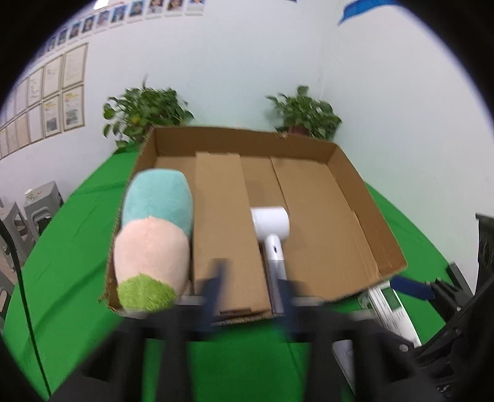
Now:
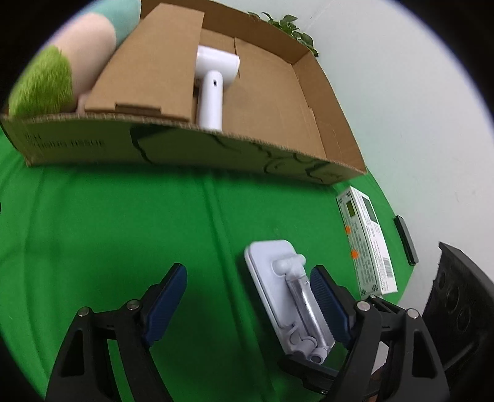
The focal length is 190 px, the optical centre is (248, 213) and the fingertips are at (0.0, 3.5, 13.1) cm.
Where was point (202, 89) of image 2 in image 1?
[266, 255]
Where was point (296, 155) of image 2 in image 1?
[355, 293]
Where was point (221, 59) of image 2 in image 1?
[274, 220]
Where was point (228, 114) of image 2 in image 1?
[289, 262]
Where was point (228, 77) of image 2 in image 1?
[283, 234]
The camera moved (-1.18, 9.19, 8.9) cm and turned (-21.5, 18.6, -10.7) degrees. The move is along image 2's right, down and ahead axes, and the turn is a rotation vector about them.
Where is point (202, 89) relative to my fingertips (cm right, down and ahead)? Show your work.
Same point in image 1: (266, 255)
Lens distortion: too large to triangulate
Depth by eye ≈ 17.4 cm
Right of the camera ≈ -5.2 cm
Down from the camera ≈ -13.8 cm
From the fingertips = (right, down, depth) - fingertips = (-5.2, -13.8, 17.4) - (0.0, 3.5, 13.1) = (-5.2, -17.3, 4.3) cm
Is that point where the fingertips would close? no
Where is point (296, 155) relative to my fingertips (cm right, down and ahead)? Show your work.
Same point in image 1: (355, 293)
Lens distortion: too large to triangulate
Depth by eye ≈ 18.0 cm
Right of the camera ≈ 4.8 cm
Down from the camera ≈ -5.9 cm
From the fingertips = (right, down, depth) - fingertips = (4.8, -5.9, 18.0) - (0.0, 3.5, 13.1) = (4.8, -9.4, 4.9) cm
Is that point where the fingertips would close? no
